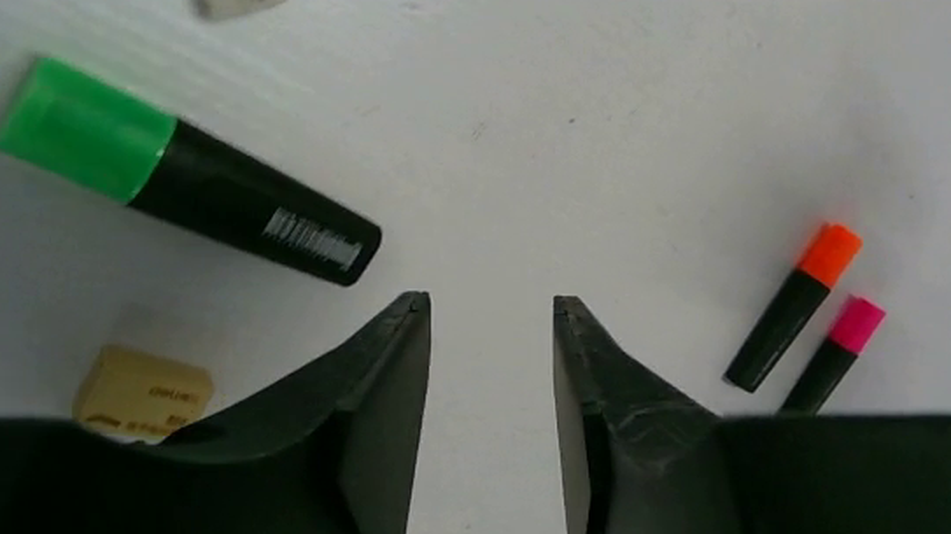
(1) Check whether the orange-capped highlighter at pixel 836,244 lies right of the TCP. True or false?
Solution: True.
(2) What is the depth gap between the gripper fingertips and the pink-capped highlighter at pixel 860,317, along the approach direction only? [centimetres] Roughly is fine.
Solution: 15 centimeters.
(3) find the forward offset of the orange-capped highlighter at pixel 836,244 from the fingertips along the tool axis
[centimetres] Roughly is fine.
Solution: 15 centimeters ahead.
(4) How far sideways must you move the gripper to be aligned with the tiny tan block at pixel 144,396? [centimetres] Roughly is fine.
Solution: It comes to 10 centimeters left.
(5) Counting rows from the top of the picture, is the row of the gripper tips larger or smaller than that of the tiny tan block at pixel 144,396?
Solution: The row number is smaller for the gripper tips.
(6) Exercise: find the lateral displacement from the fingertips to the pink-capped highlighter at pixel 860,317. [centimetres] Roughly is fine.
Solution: Best guess: 22 centimeters right.
